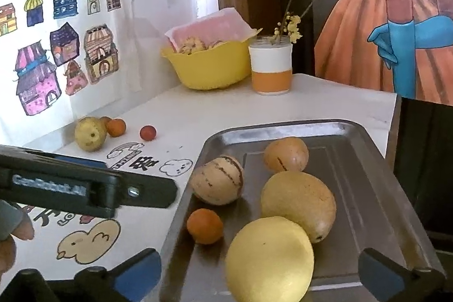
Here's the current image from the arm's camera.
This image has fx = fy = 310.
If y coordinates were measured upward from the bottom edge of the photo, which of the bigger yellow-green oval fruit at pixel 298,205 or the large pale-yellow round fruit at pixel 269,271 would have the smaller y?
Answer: the large pale-yellow round fruit
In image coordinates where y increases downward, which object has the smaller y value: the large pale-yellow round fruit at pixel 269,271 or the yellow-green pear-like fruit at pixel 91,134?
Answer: the yellow-green pear-like fruit
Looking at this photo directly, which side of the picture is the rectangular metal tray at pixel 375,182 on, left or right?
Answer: right
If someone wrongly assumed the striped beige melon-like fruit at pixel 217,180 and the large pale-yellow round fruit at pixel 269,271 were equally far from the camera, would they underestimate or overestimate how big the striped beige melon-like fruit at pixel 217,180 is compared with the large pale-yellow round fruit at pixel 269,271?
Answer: underestimate
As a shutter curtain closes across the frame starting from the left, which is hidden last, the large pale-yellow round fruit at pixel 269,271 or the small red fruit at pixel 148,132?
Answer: the large pale-yellow round fruit
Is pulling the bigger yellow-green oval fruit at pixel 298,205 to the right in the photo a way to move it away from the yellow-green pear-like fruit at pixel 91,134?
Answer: yes
